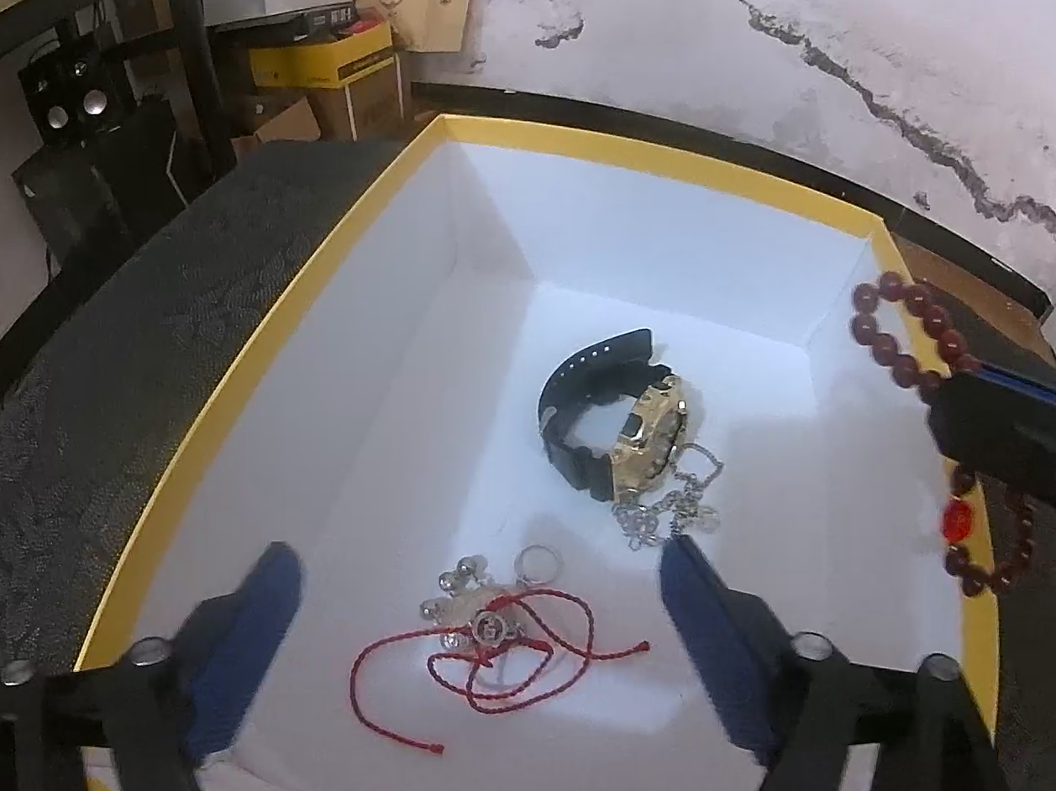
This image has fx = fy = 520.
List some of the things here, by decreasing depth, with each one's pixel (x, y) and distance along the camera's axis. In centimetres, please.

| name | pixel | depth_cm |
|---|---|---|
| cardboard box | [373, 104] | 114.6 |
| cardboard box | [296, 122] | 95.3 |
| yellow box | [337, 64] | 92.8 |
| black speaker | [102, 196] | 67.9 |
| black gold wristwatch | [605, 371] | 24.5 |
| silver chain | [638, 521] | 21.8 |

